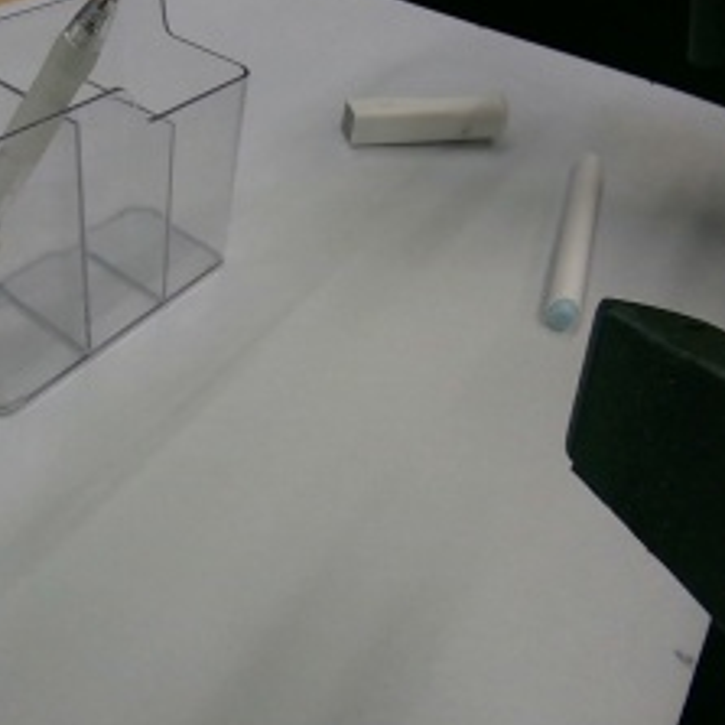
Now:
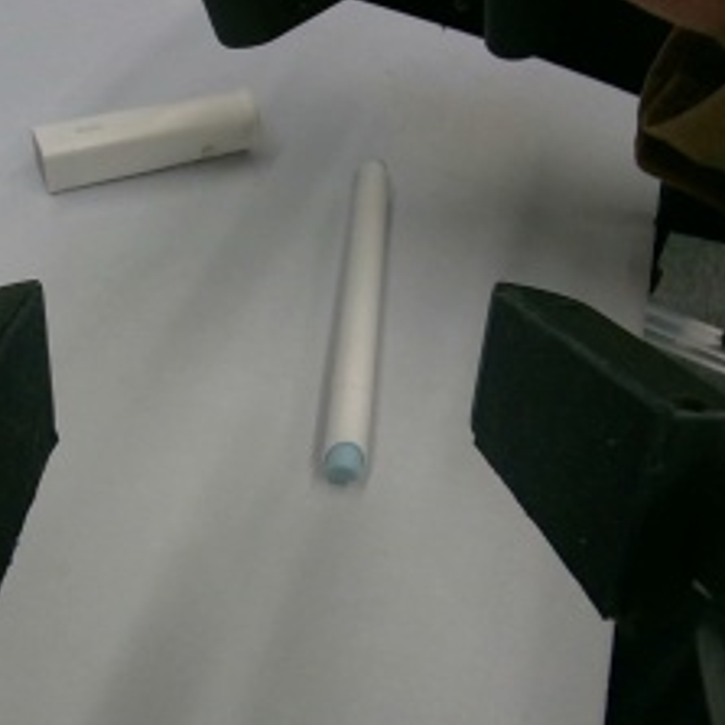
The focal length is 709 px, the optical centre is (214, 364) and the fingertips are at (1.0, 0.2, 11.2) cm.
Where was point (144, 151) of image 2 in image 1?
[422, 125]
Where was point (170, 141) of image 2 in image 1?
[441, 120]
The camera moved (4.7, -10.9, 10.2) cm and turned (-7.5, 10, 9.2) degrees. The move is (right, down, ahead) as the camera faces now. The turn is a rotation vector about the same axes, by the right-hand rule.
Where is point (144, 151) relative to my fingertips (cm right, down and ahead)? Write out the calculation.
Same point in image 1: (422, 125)
Lens distortion: small
With the camera's turn undone = (422, 125) rotated by (7.5, -10, -9.2) degrees = (252, 4)
Shift in y = 4 − 151 = -147 px
Pixels from centre = 4 − 364 = -360 px
Depth = (focal length × move down − pixels from centre × move ahead) ÷ shift = (709 × (-10.9) − (-360) × 10.2) ÷ (-147) = (-7728.1 − (-3672)) ÷ (-147) = -4056.1 ÷ (-147) = 27.6 cm
Right of the camera = (x − centre x) × depth ÷ focal length = (144 − 214) × 27.6 ÷ 709 = -2.7 cm
Down from the camera = (y − centre y) × depth ÷ focal length = (151 − 364) × 27.6 ÷ 709 = -8.3 cm
Offset = (right, down, depth) − fingertips = (-2.7, -8.3, 27.6) − (1.0, 0.2, 11.2) = (-3.7, -8.5, 16.4) cm
Between the fingers? no
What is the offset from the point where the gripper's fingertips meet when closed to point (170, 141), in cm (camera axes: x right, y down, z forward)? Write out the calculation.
Same point in image 1: (441, 120)
Lens distortion: small
With the camera's turn undone = (441, 120) rotated by (7.5, -10, -9.2) degrees = (270, -3)
Shift in y = -3 − 141 = -144 px
Pixels from centre = -3 − 364 = -367 px
Depth = (focal length × move down − pixels from centre × move ahead) ÷ shift = (709 × (-10.9) − (-367) × 10.2) ÷ (-144) = (-7728.1 − (-3743.4)) ÷ (-144) = -3984.7 ÷ (-144) = 27.7 cm
Right of the camera = (x − centre x) × depth ÷ focal length = (170 − 214) × 27.7 ÷ 709 = -1.7 cm
Down from the camera = (y − centre y) × depth ÷ focal length = (141 − 364) × 27.7 ÷ 709 = -8.7 cm
Offset = (right, down, depth) − fingertips = (-1.7, -8.7, 27.7) − (1.0, 0.2, 11.2) = (-2.7, -8.9, 16.5) cm
Between the fingers? no
